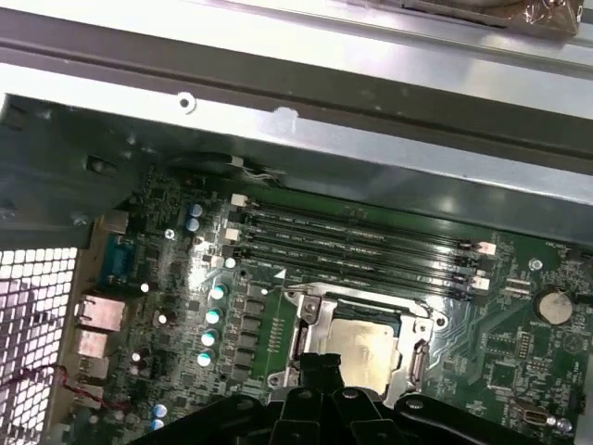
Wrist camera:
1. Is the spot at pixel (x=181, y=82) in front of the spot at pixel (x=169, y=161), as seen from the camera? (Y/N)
Y.
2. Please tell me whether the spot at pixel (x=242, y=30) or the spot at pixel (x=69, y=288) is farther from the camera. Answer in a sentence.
Comparing the spot at pixel (x=69, y=288) and the spot at pixel (x=242, y=30), the more distant object is the spot at pixel (x=242, y=30).
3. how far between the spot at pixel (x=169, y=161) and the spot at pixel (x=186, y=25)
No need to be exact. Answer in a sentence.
The Euclidean distance from the spot at pixel (x=169, y=161) to the spot at pixel (x=186, y=25) measures 0.12 meters.
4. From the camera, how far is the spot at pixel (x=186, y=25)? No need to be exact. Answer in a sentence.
The picture puts the spot at pixel (x=186, y=25) at a depth of 0.26 meters.
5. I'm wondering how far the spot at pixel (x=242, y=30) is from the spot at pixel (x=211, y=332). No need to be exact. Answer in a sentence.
The distance separating the spot at pixel (x=211, y=332) and the spot at pixel (x=242, y=30) is roughly 0.21 meters.
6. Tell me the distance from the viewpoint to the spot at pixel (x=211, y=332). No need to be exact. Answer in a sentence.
From where the picture was taken, the spot at pixel (x=211, y=332) is about 0.22 meters away.
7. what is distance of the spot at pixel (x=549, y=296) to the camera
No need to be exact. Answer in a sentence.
The camera is separated from the spot at pixel (x=549, y=296) by 0.22 meters.
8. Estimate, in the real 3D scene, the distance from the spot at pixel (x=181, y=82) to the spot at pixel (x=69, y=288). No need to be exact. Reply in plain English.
Straight-line distance, the spot at pixel (x=181, y=82) to the spot at pixel (x=69, y=288): 0.16 meters.
